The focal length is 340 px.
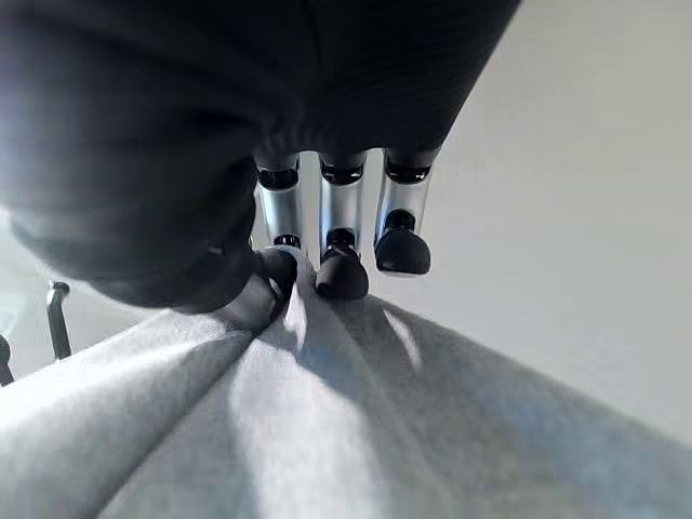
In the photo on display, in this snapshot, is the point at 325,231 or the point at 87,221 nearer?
the point at 87,221

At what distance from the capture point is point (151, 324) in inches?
3.75

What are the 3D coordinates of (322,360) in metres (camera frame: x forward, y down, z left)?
(0.088, 0.022, 0.002)

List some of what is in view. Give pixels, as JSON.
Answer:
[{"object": "cloth", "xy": [324, 431]}]

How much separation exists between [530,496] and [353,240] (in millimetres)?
104

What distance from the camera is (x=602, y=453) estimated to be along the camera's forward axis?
64mm

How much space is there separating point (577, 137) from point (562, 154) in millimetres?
24

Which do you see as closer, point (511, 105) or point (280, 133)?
point (280, 133)

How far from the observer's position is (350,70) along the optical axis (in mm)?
60

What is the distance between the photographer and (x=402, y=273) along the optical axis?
128mm

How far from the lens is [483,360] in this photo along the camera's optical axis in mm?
89

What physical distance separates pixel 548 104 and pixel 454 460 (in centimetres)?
51.8

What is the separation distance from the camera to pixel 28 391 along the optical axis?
2.99 inches

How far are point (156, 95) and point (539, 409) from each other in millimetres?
91

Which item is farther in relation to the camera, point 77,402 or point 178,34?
point 77,402

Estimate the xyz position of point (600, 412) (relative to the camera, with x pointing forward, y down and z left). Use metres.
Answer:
(0.073, 0.029, -0.058)

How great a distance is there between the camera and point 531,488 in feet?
0.207

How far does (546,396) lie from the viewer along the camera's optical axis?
0.253 feet
